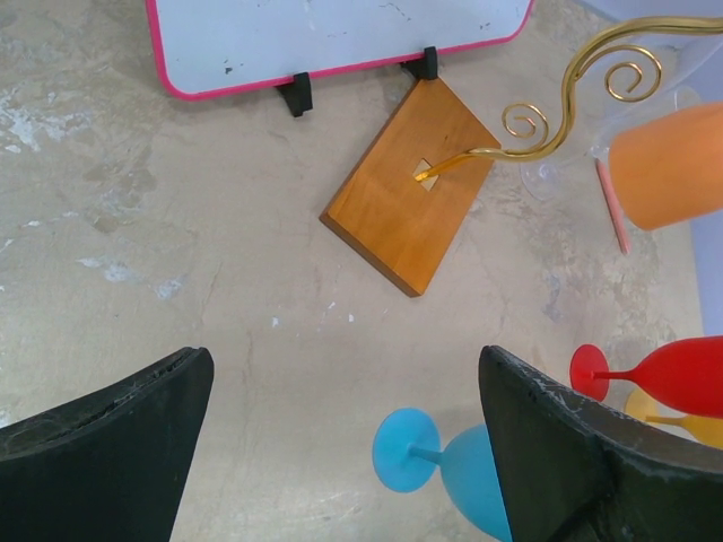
Given the gripper's current pointing direction, how far ahead of the fingertips is the whiteboard at pixel [233, 45]? Roughly is fine. Answer in a sentence. Only counting the approach direction, the whiteboard at pixel [233, 45] is forward of the fingertip plane by 29 cm.
With respect to the gripper, is the whiteboard at pixel [233, 45] located on the left or on the right? Answer in a sentence. The lateral correction needed for the whiteboard at pixel [233, 45] is to the left.
